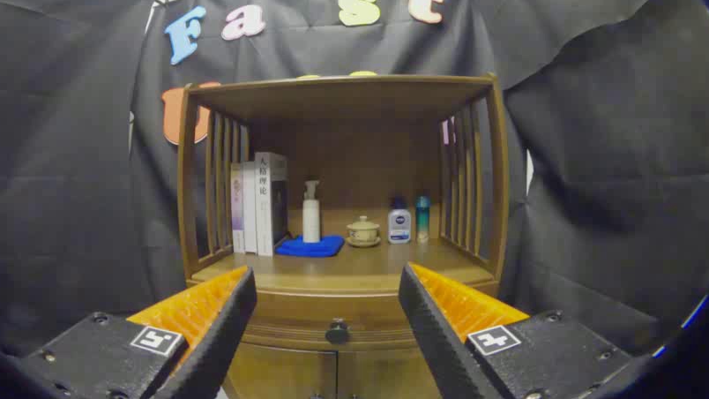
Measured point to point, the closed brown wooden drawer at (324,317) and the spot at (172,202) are 101.2 centimeters apart.
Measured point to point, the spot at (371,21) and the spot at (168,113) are 109.7 centimeters apart.
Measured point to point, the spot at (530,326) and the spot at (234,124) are 72.9 centimeters apart.
